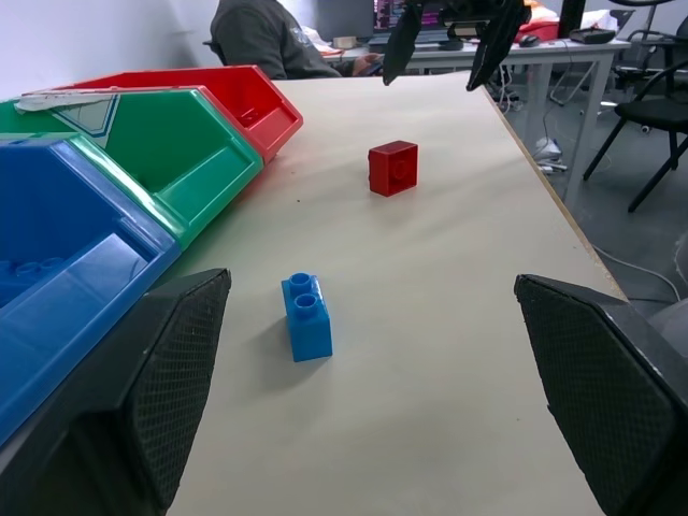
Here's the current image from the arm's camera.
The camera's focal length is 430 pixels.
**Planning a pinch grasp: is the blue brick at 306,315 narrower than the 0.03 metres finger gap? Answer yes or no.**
Yes

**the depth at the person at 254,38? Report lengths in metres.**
About 1.035 metres

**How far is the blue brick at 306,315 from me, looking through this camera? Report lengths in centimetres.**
About 16.7 centimetres

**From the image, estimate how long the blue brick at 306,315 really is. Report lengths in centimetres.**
About 3.8 centimetres

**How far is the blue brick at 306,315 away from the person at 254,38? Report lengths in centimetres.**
About 105.9 centimetres

